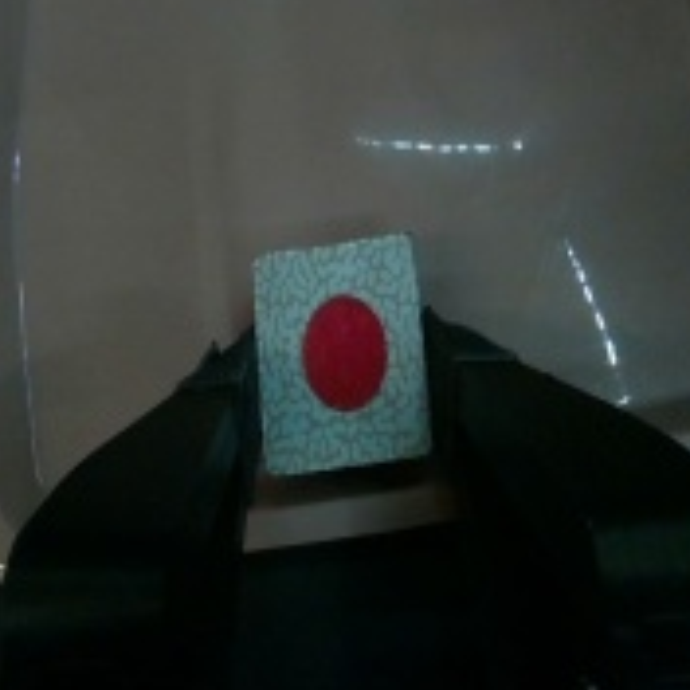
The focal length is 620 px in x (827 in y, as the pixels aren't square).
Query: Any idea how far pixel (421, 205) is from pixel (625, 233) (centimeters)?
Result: 5.2
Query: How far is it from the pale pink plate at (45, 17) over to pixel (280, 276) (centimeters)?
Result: 10.9
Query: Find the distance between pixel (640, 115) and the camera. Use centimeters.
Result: 16.6
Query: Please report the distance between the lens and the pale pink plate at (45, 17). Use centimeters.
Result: 17.7
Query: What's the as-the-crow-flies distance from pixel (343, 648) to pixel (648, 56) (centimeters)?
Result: 14.2
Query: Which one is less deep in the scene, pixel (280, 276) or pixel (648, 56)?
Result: pixel (280, 276)
